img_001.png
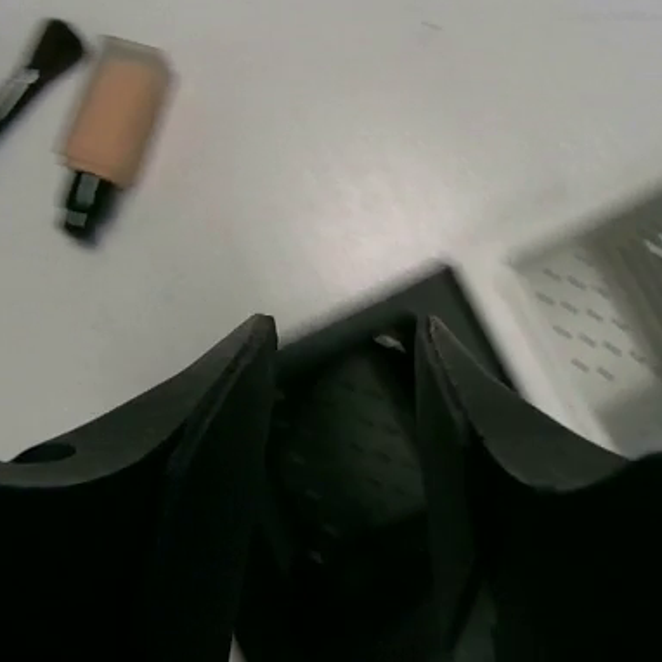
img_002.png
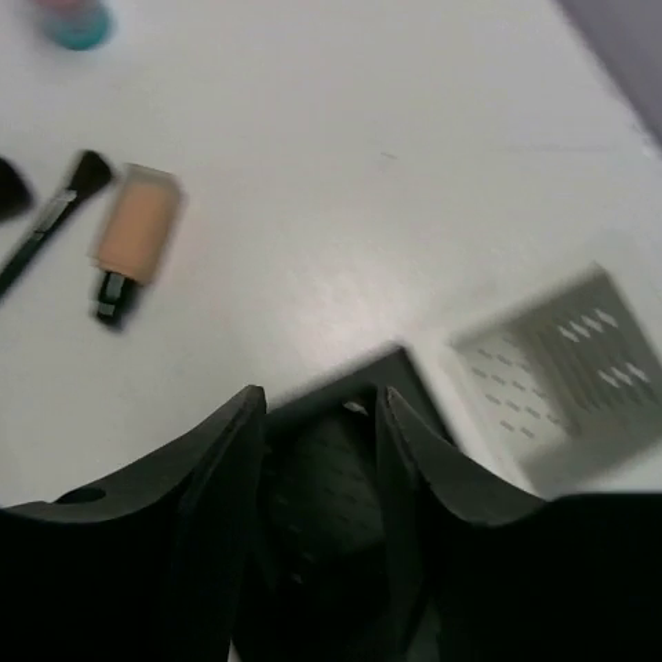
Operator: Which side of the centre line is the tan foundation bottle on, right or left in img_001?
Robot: left
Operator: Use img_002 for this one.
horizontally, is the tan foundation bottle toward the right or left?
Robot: left
